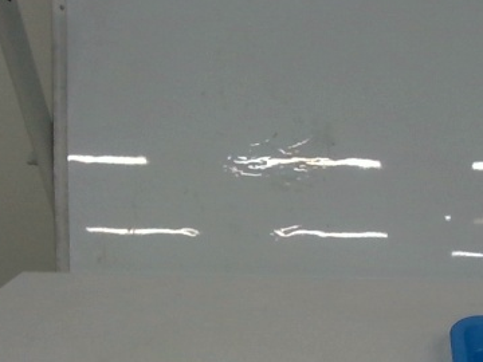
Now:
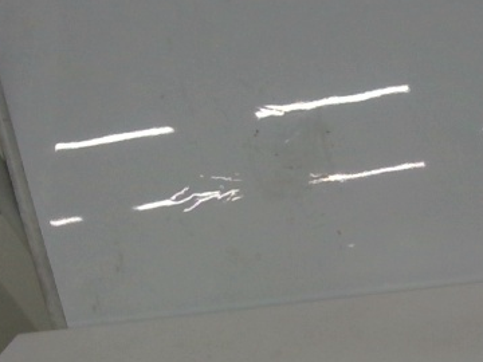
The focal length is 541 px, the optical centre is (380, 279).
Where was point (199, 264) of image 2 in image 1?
[203, 235]
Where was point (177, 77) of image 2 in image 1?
[219, 80]
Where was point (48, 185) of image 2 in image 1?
[85, 148]
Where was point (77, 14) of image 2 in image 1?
[147, 17]
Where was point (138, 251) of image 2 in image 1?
[152, 215]
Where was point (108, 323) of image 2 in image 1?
[109, 274]
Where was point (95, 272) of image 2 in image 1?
[109, 228]
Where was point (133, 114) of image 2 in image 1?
[175, 103]
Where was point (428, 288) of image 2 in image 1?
[394, 280]
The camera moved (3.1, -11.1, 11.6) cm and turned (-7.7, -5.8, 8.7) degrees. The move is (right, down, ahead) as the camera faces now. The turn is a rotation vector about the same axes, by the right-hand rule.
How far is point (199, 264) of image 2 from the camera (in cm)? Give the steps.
Match in image 1: (203, 235)
Lens distortion: small
With the camera's turn undone = (203, 235) rotated by (7.7, 5.8, -8.7) degrees = (249, 186)
Shift in y = 186 - 264 = -78 px
Pixels from centre = 186 - 279 = -93 px
Depth = (focal length * move down - pixels from centre * move ahead) / shift = (541 * (-11.1) - (-93) * 11.6) / (-78) = (-6005.1 - (-1078.8)) / (-78) = -4926.3 / (-78) = 63.2 cm
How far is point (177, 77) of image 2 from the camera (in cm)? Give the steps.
Match in image 1: (219, 80)
Lens distortion: small
With the camera's turn undone = (219, 80) rotated by (7.7, 5.8, -8.7) degrees = (235, 24)
Shift in x = 235 - 177 = 58 px
Pixels from centre = 235 - 380 = -145 px
Depth = (focal length * move right - pixels from centre * move ahead) / shift = (541 * 3.1 - (-145) * 11.6) / 58 = (1677.1 - (-1682)) / 58 = 3359.1 / 58 = 57.9 cm
